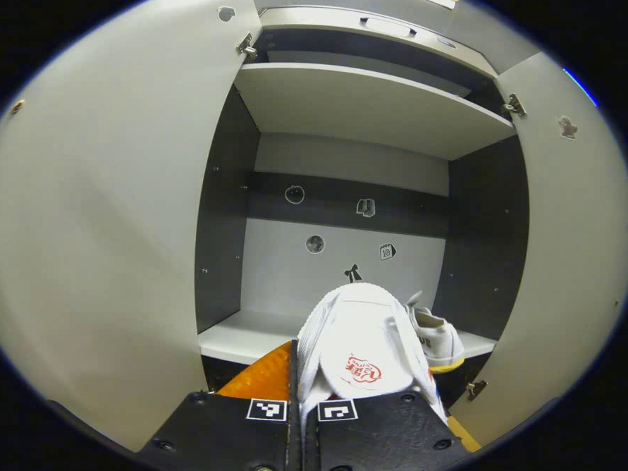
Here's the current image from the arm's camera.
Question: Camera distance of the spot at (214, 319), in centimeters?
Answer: 32.1 cm.

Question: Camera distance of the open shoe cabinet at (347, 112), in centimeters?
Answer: 35.4 cm.

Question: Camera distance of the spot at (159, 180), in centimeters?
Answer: 15.3 cm.

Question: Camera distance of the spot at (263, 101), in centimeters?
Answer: 33.1 cm.

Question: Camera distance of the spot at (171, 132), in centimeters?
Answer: 15.0 cm.

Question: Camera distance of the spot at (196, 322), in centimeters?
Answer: 25.7 cm.

